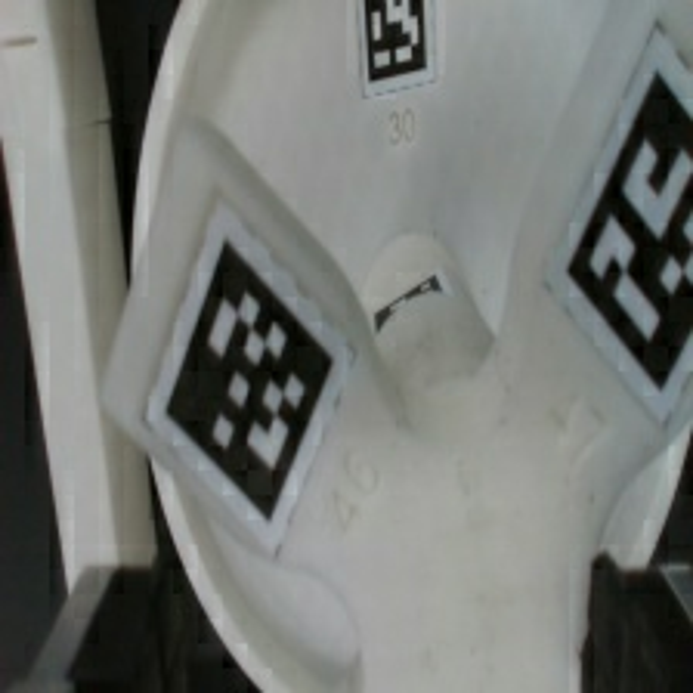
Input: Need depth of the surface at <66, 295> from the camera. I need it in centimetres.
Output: 16.5 centimetres
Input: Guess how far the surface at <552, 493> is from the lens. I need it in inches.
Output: 3.1 inches
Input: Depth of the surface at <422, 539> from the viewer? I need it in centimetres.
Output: 8.1 centimetres
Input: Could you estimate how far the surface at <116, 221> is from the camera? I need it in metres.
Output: 0.179 metres
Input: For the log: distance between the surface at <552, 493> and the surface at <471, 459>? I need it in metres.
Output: 0.013 metres
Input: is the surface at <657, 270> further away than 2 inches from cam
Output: yes
